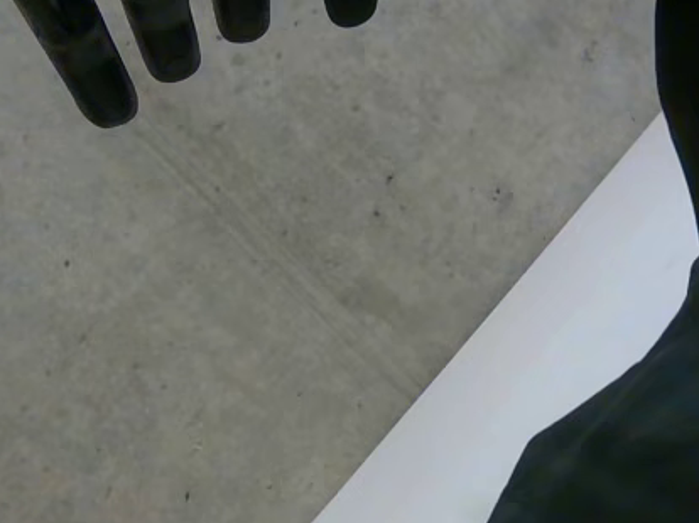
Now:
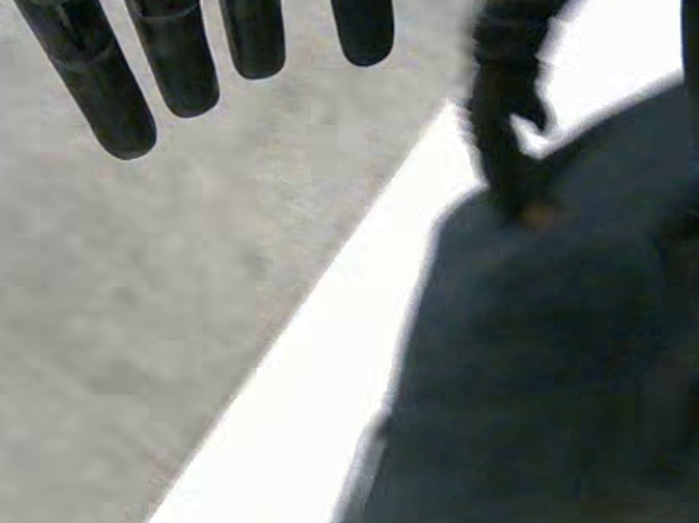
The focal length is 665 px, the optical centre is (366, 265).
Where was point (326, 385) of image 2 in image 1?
[603, 310]
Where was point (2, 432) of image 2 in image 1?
[261, 332]
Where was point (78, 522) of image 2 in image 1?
[320, 428]
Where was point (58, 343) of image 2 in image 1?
[314, 255]
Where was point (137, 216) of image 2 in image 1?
[394, 141]
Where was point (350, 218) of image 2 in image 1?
[604, 162]
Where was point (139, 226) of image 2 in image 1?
[394, 151]
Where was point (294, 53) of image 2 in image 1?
out of view
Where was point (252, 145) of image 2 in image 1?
[508, 79]
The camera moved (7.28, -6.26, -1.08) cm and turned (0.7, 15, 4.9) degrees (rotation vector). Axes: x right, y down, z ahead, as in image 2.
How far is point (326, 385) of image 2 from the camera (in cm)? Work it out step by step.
Match in image 1: (603, 310)
Lens distortion: small
Without the rotation = (603, 310) rotated by (-0.7, -15, -4.9) degrees = (423, 303)
Shift in x = 423 - 326 = 97 px
Pixels from centre = 423 - 366 = 57 px
Depth = (focal length × move right - pixels from centre × move ahead) / shift = (665 × 7.28 - 57 × (-1.08)) / 97 = (4841.2 - (-61.56)) / 97 = 4902.76 / 97 = 50.5 cm
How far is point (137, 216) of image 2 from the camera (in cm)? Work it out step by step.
Match in image 1: (394, 141)
Lens distortion: small
Without the rotation = (394, 141) rotated by (-0.7, -15, -4.9) degrees = (207, 152)
Shift in x = 207 - 137 = 70 px
Pixels from centre = 207 - 366 = -159 px
Depth = (focal length × move right - pixels from centre × move ahead) / shift = (665 × 7.28 - (-159) × (-1.08)) / 70 = (4841.2 - 171.72) / 70 = 4669.48 / 70 = 66.7 cm
